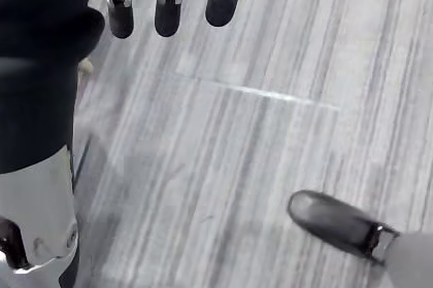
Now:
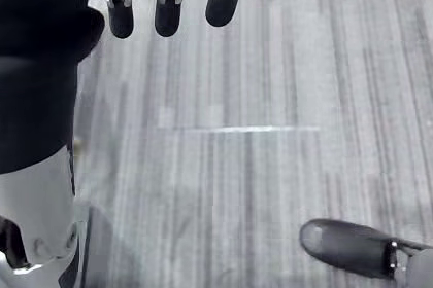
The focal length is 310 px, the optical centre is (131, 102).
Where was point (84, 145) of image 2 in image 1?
[95, 73]
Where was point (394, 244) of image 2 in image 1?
[379, 228]
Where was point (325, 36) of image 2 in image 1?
[376, 18]
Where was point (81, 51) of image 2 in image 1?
on the gripper
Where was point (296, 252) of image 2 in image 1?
[280, 215]
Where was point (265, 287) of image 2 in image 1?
[241, 238]
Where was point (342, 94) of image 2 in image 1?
[374, 80]
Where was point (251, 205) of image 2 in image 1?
[249, 164]
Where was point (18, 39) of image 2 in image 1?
on the gripper
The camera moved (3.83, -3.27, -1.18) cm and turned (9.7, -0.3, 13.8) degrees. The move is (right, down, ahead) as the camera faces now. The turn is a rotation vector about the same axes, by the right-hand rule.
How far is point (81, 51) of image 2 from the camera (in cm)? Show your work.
Same point in image 1: it moves with the camera, so can't triangulate
Depth by eye ≈ 5.8 cm
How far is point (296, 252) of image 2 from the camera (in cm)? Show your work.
Same point in image 1: (280, 215)
Lens distortion: small
With the camera's turn undone = (280, 215) rotated by (-9.7, 0.3, -13.8) degrees = (323, 235)
Disparity in x = 323 - 296 = 27 px
Pixels from centre = 323 - 131 = 192 px
Depth = (focal length · move right - pixels from centre · move ahead) / disparity = (310 · 3.83 - 192 · (-1.18)) / 27 = (1187.3 - (-226.56)) / 27 = 1413.86 / 27 = 52.4 cm
